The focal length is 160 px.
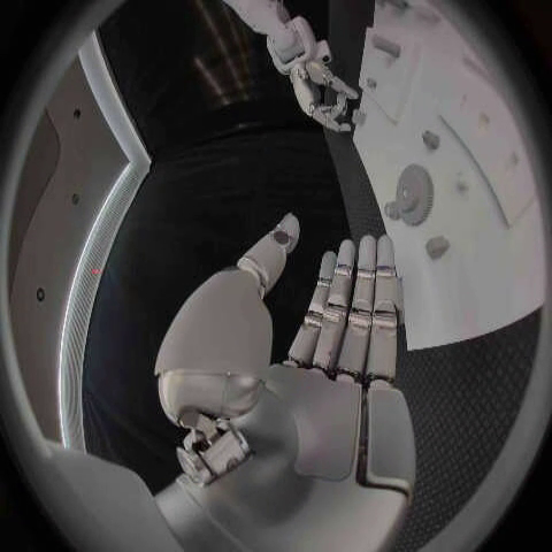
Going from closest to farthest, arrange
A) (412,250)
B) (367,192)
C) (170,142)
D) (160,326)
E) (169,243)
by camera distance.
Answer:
(412,250) < (367,192) < (160,326) < (169,243) < (170,142)

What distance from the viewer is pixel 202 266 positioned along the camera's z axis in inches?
29.39

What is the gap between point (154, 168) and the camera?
123.9cm

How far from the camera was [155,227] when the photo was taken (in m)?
0.890

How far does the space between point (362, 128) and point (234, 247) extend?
26.77 inches

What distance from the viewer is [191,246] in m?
0.800

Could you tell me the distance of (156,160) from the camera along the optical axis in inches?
48.62

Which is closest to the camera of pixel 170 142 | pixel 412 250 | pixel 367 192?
pixel 412 250

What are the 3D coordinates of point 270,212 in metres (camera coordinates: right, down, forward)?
(-0.046, -0.281, 0.843)

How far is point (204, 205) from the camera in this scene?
36.22 inches

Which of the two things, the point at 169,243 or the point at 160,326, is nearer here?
the point at 160,326

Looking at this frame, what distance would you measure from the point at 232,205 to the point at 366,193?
0.782 metres

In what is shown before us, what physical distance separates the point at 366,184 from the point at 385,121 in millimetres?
131

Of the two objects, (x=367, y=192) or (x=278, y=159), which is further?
(x=278, y=159)

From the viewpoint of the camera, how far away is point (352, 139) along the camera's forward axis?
0.320 meters

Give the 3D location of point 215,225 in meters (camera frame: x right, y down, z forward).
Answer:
(-0.364, -0.228, 0.840)

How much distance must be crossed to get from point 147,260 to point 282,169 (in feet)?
3.335

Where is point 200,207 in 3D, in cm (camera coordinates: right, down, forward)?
(-51.3, -35.6, 91.4)

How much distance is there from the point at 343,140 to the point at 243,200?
25.95 inches

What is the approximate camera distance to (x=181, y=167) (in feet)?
3.789

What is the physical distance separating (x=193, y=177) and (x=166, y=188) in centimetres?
28.3

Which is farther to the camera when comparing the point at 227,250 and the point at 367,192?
the point at 227,250

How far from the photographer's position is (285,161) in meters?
1.018
